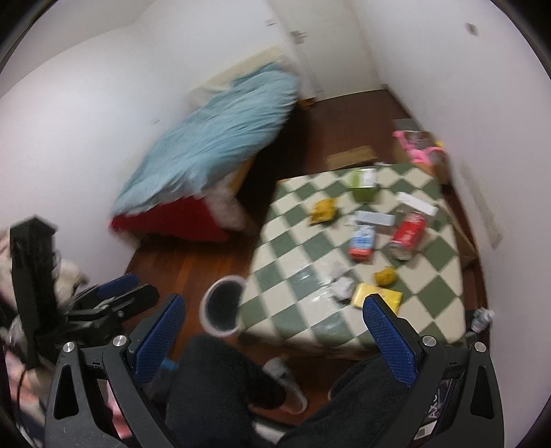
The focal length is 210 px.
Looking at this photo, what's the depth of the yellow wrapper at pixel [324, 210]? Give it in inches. Approximately 22 in.
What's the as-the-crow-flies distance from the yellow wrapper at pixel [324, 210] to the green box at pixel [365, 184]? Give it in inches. Approximately 5 in.
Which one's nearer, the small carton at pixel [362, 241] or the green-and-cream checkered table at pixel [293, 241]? The small carton.
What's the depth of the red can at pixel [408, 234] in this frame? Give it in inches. Approximately 15 in.
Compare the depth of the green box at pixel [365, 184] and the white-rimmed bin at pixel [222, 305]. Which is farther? The white-rimmed bin.
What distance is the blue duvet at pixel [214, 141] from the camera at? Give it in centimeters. Approximately 106 cm.
